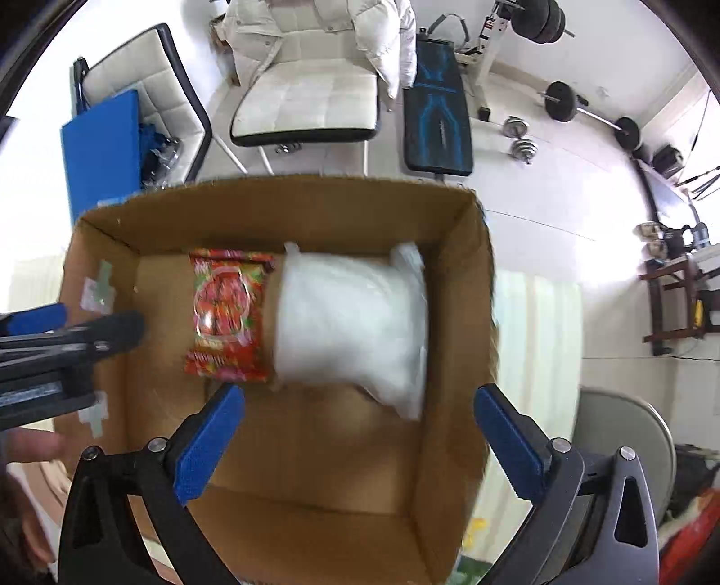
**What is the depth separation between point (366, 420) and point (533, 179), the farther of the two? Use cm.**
82.3

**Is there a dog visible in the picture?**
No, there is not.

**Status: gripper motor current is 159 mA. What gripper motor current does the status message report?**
The reported gripper motor current is 159 mA.

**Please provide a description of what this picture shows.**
The picture shows an open cardboard box containing a red packet and a white bag, with black and blue gripper jaws in the foreground and chairs and exercise equipment in the background.

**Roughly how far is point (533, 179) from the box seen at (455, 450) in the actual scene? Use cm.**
136.9

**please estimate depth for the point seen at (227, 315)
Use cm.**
19.7

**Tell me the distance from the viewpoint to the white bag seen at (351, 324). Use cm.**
16.7

